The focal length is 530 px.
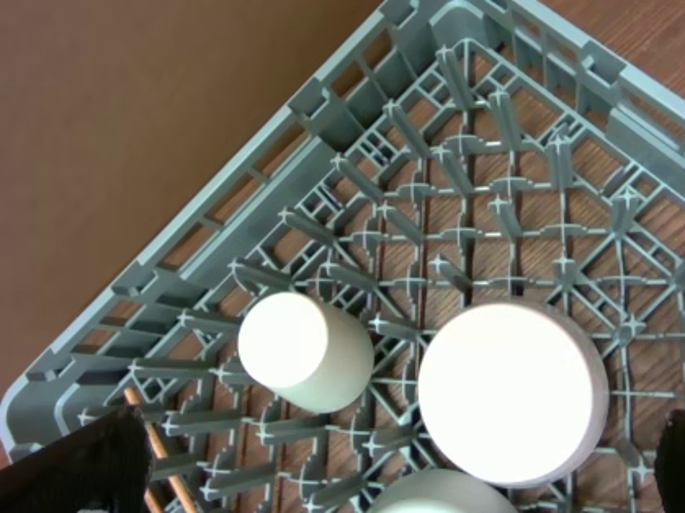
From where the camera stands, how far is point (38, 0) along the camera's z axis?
0.305 m

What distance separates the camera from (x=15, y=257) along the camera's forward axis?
0.435 metres

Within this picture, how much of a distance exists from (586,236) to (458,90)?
147mm

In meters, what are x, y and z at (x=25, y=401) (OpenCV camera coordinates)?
(-0.241, 0.111, 0.436)

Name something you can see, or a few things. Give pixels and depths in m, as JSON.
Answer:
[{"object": "grey rack", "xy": [259, 180], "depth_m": 0.420}]

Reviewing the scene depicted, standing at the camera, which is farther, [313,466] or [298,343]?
[313,466]

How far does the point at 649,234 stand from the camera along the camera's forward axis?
0.345 m

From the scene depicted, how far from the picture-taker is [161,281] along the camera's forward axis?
431 mm

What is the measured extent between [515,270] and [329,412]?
0.168 metres

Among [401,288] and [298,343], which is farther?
[401,288]

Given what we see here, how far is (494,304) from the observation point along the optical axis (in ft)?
0.999

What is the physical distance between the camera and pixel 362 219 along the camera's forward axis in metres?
0.442

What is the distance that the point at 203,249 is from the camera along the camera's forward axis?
1.428ft

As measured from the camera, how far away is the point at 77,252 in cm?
47.0

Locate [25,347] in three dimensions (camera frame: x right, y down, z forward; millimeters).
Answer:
(-290, 83, 524)

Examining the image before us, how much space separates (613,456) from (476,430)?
11.4 cm

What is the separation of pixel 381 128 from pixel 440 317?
0.542ft
